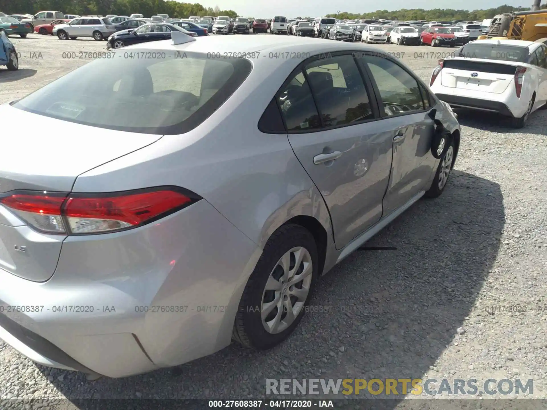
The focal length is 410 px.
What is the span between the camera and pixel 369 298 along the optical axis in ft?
9.83

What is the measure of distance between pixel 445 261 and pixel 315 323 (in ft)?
4.73

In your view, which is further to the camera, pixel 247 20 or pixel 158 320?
pixel 247 20

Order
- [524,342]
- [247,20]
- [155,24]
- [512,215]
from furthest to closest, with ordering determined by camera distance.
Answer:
1. [247,20]
2. [155,24]
3. [512,215]
4. [524,342]

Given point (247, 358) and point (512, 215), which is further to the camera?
point (512, 215)

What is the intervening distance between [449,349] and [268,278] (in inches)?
50.7

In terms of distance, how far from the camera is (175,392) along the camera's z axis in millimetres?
2203

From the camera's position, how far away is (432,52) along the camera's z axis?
23297 mm

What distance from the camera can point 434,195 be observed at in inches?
179

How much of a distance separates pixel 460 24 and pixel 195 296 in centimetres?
4467

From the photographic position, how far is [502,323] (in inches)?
110

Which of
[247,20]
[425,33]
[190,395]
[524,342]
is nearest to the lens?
[190,395]

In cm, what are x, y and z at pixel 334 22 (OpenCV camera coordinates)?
(546, -1634, 3619)

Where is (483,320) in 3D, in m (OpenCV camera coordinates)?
(1.45, 0.80, 2.80)

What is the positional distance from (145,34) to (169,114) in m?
23.5

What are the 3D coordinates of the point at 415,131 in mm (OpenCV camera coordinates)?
(1210, -621, 3447)

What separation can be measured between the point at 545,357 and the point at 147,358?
7.82 feet

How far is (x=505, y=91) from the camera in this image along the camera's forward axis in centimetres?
736

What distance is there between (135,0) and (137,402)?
80.9m

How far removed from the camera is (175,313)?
1.74 meters

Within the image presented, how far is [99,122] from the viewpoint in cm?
202

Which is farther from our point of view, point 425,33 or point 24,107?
point 425,33

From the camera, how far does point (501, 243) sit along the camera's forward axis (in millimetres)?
3768
